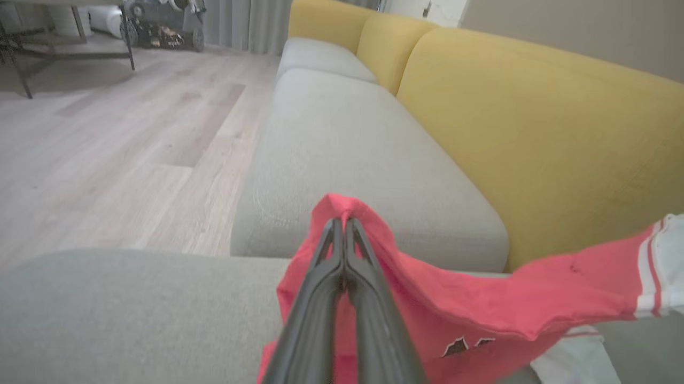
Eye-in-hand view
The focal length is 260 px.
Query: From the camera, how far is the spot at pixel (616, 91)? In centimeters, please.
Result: roughly 44.2 centimeters
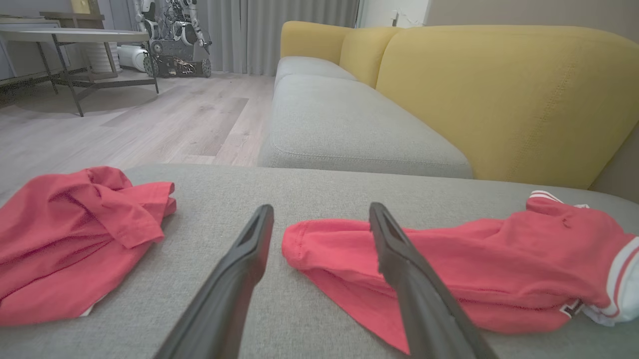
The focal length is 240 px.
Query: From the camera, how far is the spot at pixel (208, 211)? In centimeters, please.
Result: roughly 28.8 centimeters
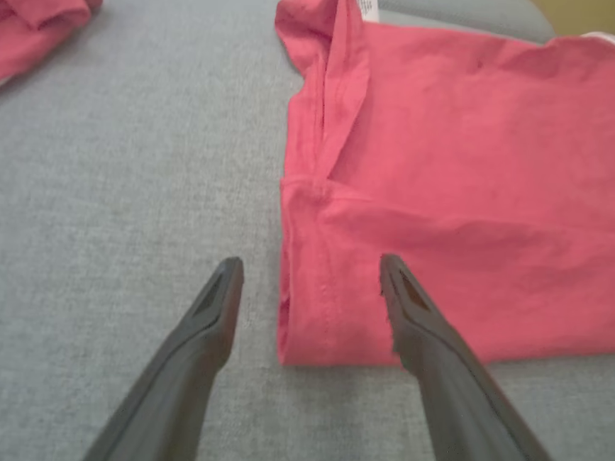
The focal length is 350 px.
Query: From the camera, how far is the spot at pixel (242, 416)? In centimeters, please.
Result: roughly 11.2 centimeters
